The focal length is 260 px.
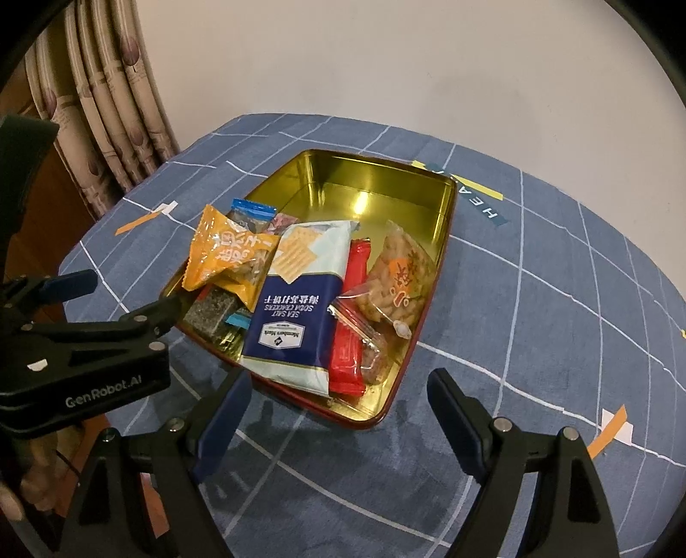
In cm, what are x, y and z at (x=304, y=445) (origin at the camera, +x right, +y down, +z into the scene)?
(-2.2, 9.6, 15.1)

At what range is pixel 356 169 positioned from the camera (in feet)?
0.868

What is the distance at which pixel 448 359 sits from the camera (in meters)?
0.177

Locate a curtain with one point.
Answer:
(107, 107)

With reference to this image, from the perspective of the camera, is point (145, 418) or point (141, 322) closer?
point (141, 322)

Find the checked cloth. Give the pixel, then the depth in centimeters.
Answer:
(536,309), 19.3 centimeters

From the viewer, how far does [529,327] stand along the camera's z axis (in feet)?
0.607

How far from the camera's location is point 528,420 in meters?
0.143

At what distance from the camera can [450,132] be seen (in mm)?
358

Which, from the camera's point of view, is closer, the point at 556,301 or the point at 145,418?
the point at 145,418

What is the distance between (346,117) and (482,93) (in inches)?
10.58

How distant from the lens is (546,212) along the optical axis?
270mm

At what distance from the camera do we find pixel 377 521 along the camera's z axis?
12.0cm

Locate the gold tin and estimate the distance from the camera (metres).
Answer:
[339,172], 0.276 metres

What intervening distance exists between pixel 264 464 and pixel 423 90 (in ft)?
1.713

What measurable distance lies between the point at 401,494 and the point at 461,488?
4.1 centimetres

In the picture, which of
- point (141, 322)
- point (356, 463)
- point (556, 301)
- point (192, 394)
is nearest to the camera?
point (141, 322)

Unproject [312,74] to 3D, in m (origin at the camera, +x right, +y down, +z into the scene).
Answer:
(-0.052, -0.440, 0.382)

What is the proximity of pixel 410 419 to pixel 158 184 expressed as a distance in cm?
51.4

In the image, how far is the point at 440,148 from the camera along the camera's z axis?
1.171 ft
